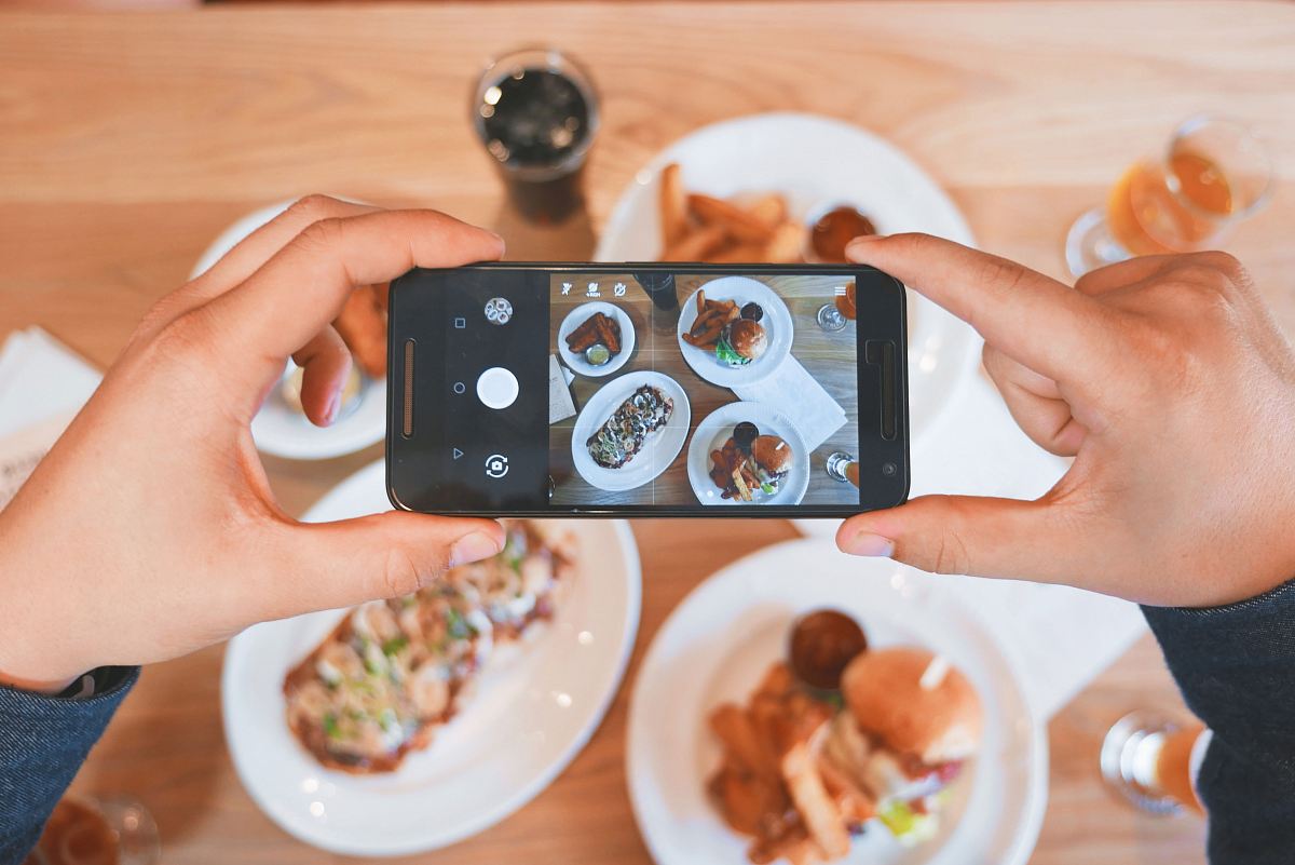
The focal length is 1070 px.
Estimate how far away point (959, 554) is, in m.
0.477
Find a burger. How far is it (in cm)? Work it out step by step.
Position in the image: (904, 734)
Edges: (904, 646), (909, 843)
Size in pixels = sqrt((909 - 904)^2 + (843 - 646)^2) = 197 px
True size ≈ 11.4 cm
Distance from the camera = focal length * true size / size in pixels = 1070 * 11.4 / 197 = 61.9 cm
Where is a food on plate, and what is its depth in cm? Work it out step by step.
Position in the image: (421, 652)
Edges: (302, 743), (569, 539)
Size in pixels = sqrt((569 - 302)^2 + (743 - 539)^2) = 336 px
True size ≈ 20.4 cm
Distance from the camera = focal length * true size / size in pixels = 1070 * 20.4 / 336 = 65.0 cm
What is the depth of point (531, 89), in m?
0.654
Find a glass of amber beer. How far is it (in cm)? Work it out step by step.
Position in the image: (1177, 197)
Edges: (1066, 261), (1263, 145)
Size in pixels = sqrt((1263 - 1066)^2 + (261 - 145)^2) = 229 px
True size ≈ 14.2 cm
Distance from the camera = focal length * true size / size in pixels = 1070 * 14.2 / 229 = 66.3 cm
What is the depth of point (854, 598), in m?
0.649
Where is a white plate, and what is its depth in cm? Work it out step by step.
Position in the image: (461, 749)
Edges: (244, 785), (636, 630)
Size in pixels = sqrt((636 - 244)^2 + (785 - 630)^2) = 422 px
True size ≈ 24.7 cm
Distance from the camera = focal length * true size / size in pixels = 1070 * 24.7 / 422 = 62.6 cm
